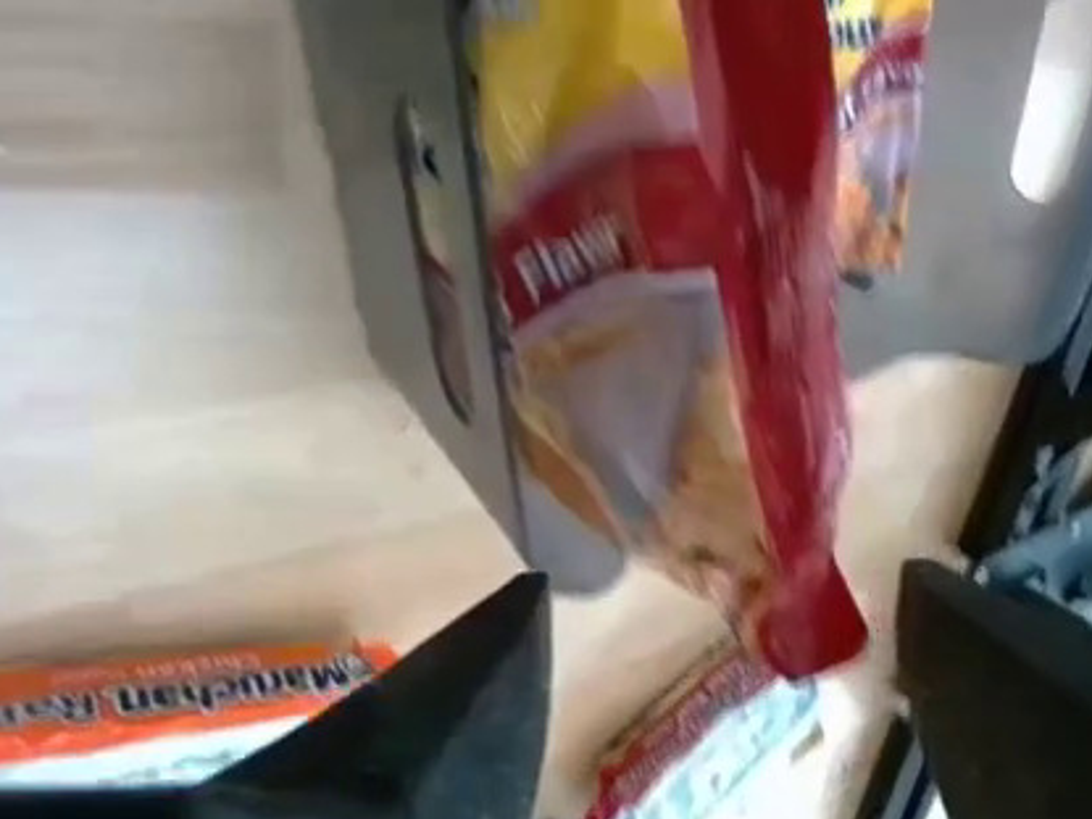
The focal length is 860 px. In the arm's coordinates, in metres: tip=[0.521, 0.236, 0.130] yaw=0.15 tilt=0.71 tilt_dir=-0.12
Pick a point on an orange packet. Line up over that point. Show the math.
Orange packet: at (74, 717)
Spot straight below the gripper: (306, 329)
Offset right in the image ≈ -0.071 m
Offset up in the image ≈ -0.069 m
Image right, in the arm's axes = (cos(yaw), sin(yaw)) = (cos(0.15), sin(0.15)) = (0.989, 0.149)
Image up, in the arm's axes = (-sin(yaw), cos(yaw)) = (-0.149, 0.989)
Move = offset right × image right + offset up × image up = -0.071 × (0.989, 0.149) + (-0.069) × (-0.149, 0.989) = (-0.060, -0.079) m
Target = tip + move = (0.521, 0.236) + (-0.060, -0.079) = (0.461, 0.157) m
Distance to move = √((-0.060)² + (-0.079)²) = 0.099 m
Lined up to begin with (within 0.02 m)? 0.099 ≥ 0.02, so no
